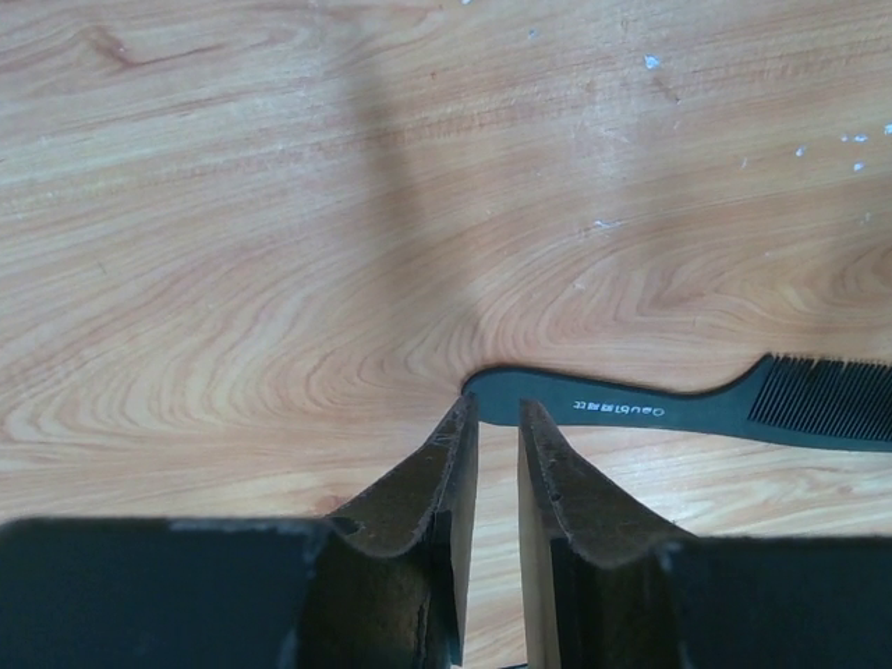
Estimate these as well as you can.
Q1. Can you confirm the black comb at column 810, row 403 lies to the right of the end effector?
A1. yes

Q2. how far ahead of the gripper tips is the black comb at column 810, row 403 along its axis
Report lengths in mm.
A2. 29

